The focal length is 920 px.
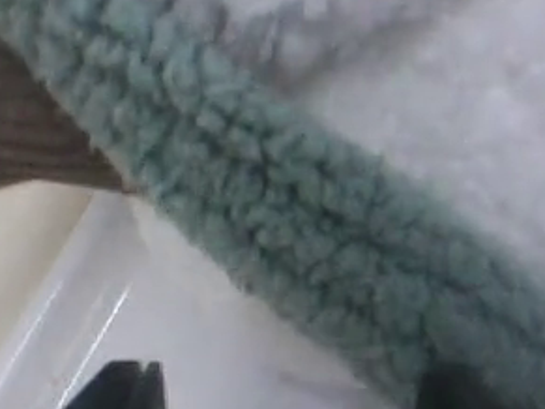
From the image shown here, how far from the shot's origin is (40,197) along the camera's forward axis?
276mm

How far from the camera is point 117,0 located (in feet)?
0.355

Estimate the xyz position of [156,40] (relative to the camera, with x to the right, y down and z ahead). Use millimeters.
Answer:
(-13, -19, 108)

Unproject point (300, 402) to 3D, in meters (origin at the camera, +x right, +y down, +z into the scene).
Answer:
(0.008, 0.054, 0.251)

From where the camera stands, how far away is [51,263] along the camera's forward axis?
0.895 ft

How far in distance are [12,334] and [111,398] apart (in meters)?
0.177

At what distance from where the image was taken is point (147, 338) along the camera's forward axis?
26.3 centimetres

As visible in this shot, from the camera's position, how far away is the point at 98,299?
0.269 m

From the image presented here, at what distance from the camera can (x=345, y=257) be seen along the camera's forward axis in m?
0.115

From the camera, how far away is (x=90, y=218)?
274 mm

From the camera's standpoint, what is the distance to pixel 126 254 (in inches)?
10.69

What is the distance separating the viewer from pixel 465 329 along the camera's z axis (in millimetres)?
116

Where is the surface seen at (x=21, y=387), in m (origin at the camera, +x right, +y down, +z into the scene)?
(-0.072, 0.052, 0.266)
